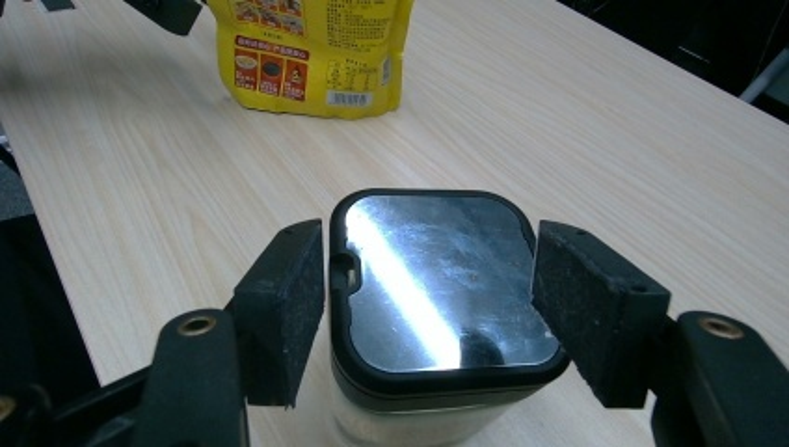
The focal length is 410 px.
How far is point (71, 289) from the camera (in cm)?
19.8
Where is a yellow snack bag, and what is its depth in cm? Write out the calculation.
Location: (311, 51)
Edges: (218, 59), (401, 59)
Size in pixels = 401 − 218 = 183 px
Physical size ≈ 13.0 cm
Depth = focal length × physical size ÷ size in pixels = 410 × 13.0 ÷ 183 = 29.1 cm
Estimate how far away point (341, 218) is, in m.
0.143
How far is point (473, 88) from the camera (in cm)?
36.9
